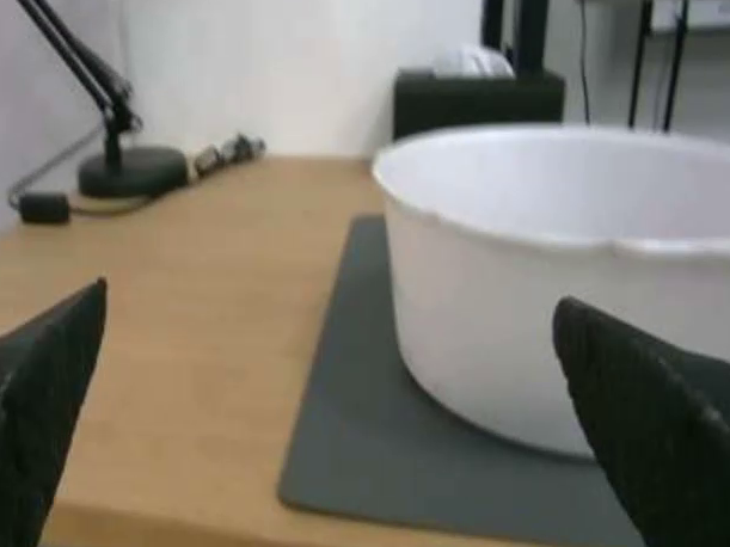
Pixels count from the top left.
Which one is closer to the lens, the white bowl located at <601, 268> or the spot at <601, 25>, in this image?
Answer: The white bowl located at <601, 268>.
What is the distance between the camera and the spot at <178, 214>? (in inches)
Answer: The spot at <178, 214> sits about 25.4 inches away.
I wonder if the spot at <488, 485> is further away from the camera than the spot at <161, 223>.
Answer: No.
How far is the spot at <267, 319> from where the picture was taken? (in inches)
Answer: Approximately 17.2 inches.
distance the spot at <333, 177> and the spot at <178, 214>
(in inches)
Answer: Approximately 9.0 inches.
